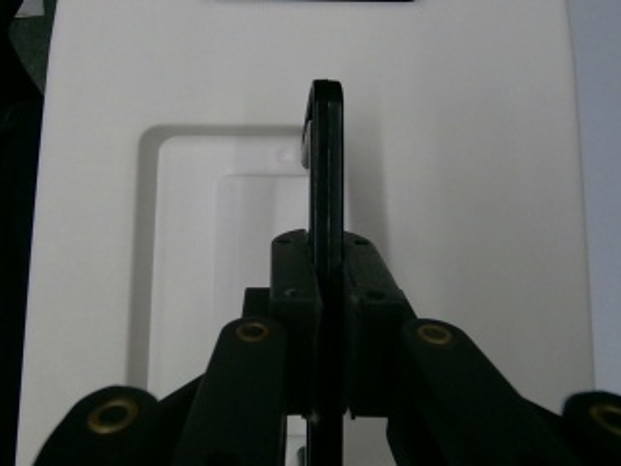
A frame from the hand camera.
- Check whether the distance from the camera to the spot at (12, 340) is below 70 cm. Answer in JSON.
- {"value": true}
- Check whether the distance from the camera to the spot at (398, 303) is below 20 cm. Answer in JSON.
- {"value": true}
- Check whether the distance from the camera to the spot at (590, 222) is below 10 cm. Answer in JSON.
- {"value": false}
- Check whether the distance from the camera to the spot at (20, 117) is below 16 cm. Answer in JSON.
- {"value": false}
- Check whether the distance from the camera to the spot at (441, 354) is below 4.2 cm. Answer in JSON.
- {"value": false}
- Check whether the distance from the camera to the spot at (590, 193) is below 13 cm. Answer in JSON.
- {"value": false}
